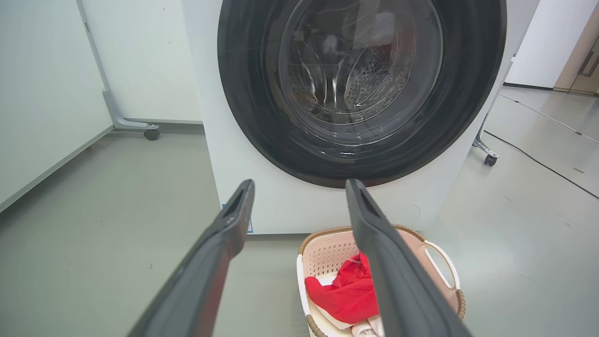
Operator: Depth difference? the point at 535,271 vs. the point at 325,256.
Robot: 12.1 cm
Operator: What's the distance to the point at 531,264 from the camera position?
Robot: 68.4 cm
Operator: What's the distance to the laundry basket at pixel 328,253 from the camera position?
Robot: 53.8 cm
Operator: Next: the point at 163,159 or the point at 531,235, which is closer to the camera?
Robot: the point at 531,235
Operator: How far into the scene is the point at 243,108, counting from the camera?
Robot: 42.5 cm
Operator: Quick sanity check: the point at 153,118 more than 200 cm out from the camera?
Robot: nope
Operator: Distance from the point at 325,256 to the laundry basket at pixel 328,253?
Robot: 0.9 cm
